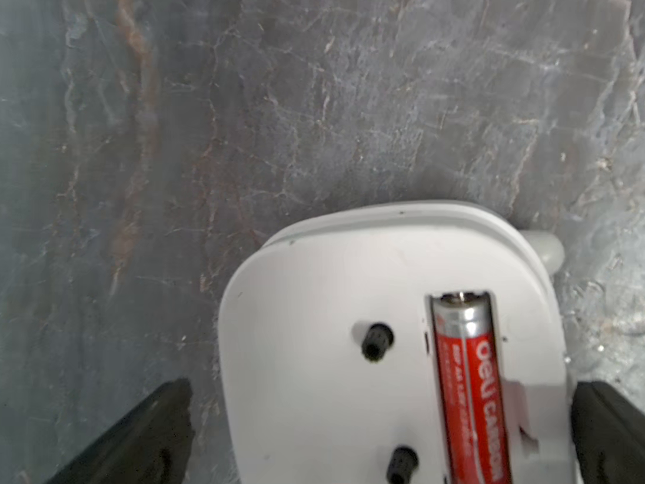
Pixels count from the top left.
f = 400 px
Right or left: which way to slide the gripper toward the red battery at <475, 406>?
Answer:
The answer is right.
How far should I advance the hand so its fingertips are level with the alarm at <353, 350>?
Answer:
0.9 cm ahead.
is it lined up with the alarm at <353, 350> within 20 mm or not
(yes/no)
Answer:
Yes
